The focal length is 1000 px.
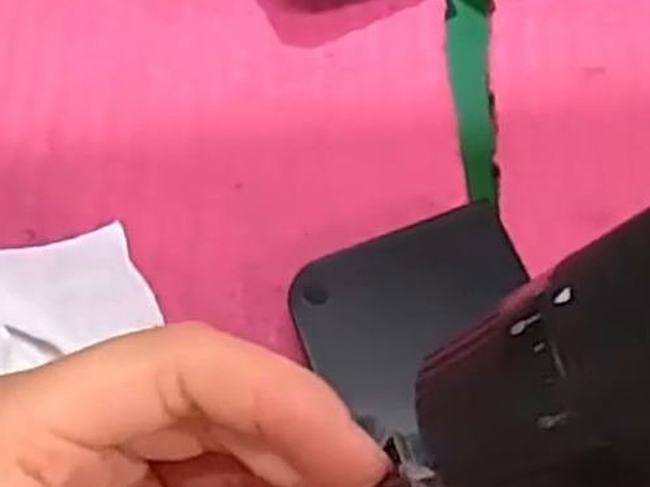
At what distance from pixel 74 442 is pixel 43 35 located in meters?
0.215

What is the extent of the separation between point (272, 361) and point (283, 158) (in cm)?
16.1

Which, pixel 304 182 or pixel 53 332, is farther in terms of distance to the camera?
pixel 304 182

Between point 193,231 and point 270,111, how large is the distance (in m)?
0.054

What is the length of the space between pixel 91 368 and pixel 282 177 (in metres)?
0.156

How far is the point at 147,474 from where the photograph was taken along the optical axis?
0.702 feet

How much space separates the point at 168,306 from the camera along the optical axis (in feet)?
1.017

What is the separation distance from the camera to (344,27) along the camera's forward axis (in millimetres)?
362

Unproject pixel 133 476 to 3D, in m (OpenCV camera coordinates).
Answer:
(-0.040, 0.048, 0.209)

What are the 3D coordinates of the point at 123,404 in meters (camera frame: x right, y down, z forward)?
(-0.038, 0.030, 0.188)

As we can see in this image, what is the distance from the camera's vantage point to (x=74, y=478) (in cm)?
19.0

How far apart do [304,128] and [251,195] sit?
32 millimetres

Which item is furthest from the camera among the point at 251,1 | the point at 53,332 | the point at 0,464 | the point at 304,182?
the point at 251,1

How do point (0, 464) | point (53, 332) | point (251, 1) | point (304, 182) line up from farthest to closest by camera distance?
1. point (251, 1)
2. point (304, 182)
3. point (53, 332)
4. point (0, 464)

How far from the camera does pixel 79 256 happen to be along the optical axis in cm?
31.6

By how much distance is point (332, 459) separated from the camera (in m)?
0.182

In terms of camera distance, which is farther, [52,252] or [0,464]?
[52,252]

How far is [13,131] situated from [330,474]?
0.207 m

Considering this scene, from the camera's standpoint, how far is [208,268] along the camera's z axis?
0.318 meters

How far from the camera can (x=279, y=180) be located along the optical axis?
334 millimetres

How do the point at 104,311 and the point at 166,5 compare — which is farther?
the point at 166,5

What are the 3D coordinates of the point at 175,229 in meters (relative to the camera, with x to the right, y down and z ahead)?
(-0.049, -0.005, 0.324)

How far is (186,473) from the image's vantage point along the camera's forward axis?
0.220 m
